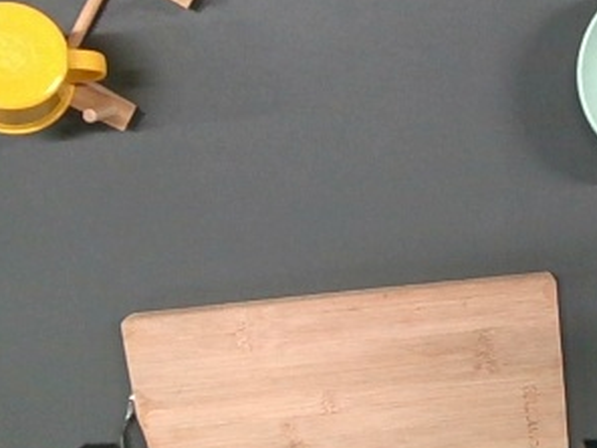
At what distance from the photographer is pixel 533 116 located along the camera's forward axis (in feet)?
1.826

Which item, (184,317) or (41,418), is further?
(41,418)

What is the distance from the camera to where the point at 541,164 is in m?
0.563

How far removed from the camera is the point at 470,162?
1.869ft

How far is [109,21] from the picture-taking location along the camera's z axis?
0.584 metres

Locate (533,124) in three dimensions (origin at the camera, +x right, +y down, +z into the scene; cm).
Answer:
(17.3, -7.4, 55.8)

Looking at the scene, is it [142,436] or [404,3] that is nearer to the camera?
[404,3]

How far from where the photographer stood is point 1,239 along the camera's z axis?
62.8 cm

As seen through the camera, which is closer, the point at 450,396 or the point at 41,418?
the point at 450,396

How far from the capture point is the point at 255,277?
1.997ft

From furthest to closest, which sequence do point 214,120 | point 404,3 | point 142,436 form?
point 142,436 → point 214,120 → point 404,3

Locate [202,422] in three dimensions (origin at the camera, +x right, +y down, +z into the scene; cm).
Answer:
(-7.2, 15.3, 62.4)

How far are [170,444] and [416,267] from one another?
0.777 feet

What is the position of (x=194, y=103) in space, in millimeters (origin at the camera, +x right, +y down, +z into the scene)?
(-75, -89, 588)

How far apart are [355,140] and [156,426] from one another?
0.889 feet

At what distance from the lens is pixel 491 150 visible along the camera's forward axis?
0.566 metres

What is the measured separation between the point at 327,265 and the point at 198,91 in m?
0.161

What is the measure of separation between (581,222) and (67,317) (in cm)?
40.1

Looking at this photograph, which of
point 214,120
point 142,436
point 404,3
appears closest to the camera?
point 404,3

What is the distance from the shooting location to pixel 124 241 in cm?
61.6

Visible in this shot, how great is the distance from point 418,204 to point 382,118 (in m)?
0.070

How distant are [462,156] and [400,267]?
97 mm

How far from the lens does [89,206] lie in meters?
0.614
